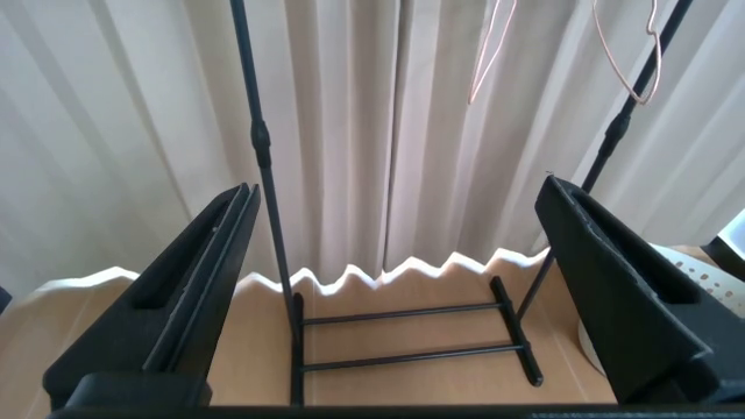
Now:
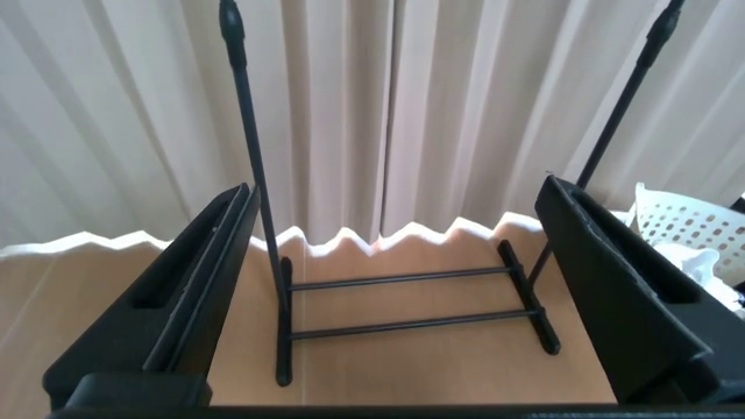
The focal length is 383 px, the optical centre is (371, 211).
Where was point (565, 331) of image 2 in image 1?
[547, 364]
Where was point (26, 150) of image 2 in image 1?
[72, 207]
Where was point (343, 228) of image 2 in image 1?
[350, 265]
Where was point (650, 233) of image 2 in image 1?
hidden
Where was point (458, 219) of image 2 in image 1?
[453, 254]
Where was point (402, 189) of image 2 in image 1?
[402, 234]
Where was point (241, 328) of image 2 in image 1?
[259, 361]
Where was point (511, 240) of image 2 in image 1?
[502, 276]
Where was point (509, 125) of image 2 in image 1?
[498, 180]
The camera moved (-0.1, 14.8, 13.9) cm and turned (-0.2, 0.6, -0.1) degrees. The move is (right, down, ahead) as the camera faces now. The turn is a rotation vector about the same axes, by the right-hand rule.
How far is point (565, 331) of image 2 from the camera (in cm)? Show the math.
In image 1: (547, 364)
Lens distortion: small
Without the rotation = (547, 364) rotated by (0.2, -0.6, 0.1) degrees = (542, 362)
Shift in y = 362 - 331 = 31 px
Pixels from centre = 362 - 211 = 151 px
Depth = (focal length · move down - pixels from centre · move ahead) / shift = (383 · 14.8 - 151 · 13.9) / 31 = (5668.4 - 2098.9) / 31 = 3569.5 / 31 = 115.1 cm
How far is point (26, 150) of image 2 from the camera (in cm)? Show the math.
In image 1: (72, 207)
Lens distortion: small
Without the rotation = (72, 207) rotated by (0.2, -0.6, 0.1) degrees = (65, 205)
Shift in y = 205 - 150 = 55 px
Pixels from centre = 205 - 211 = -6 px
Depth = (focal length · move down - pixels from centre · move ahead) / shift = (383 · 14.8 - (-6) · 13.9) / 55 = (5668.4 - (-83.4)) / 55 = 5751.8 / 55 = 104.6 cm
